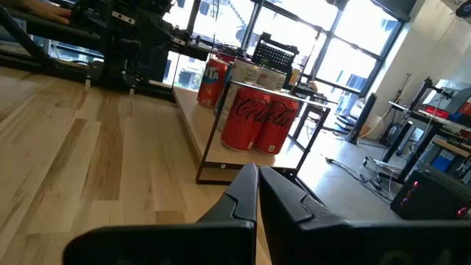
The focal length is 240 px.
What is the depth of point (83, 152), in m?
0.369
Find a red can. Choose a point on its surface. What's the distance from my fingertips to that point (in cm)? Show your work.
Where the fingertips would meet: pixel (262, 174), depth: about 10.9 cm
Red can: pixel (211, 85), depth: about 61.3 cm
Forward = object depth - fingertip depth = 61.3 - 10.9 = 50.4 cm
Right of the fingertips: about -8.2 cm
Down from the fingertips: about -14.1 cm
Distance = sqrt(forward^2 + right^2 + down^2) = sqrt(50.4^2 + (-8.2)^2 + (-14.1)^2) = 53.0 cm
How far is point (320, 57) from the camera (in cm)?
401.2
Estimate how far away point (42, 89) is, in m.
0.513
